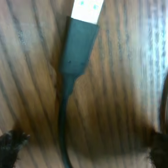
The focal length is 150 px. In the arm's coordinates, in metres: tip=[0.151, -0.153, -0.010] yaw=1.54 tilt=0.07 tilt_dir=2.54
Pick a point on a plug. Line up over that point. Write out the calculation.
Plug: pixel (79, 42)
Where the gripper would land: (86, 134)
Error right in the picture ~ -0.004 m
Error up in the picture ~ 0.059 m
Picture right, in the arm's axes = (cos(yaw), sin(yaw)) = (cos(1.54), sin(1.54)) = (0.031, 1.000)
Picture up, in the arm's axes = (-sin(yaw), cos(yaw)) = (-1.000, 0.031)
Move = error right * picture right + error up * picture up = -0.004 * (0.031, 1.000) + 0.059 * (-1.000, 0.031) = (-0.059, -0.002) m
Goal = tip + move = (0.151, -0.153) + (-0.059, -0.002) = (0.092, -0.155) m
Distance to move = sqrt((-0.059)**2 + (-0.002)**2) = 0.059 m
Lined up before the move (within 0.02 m)? 0.059 >= 0.02, so no
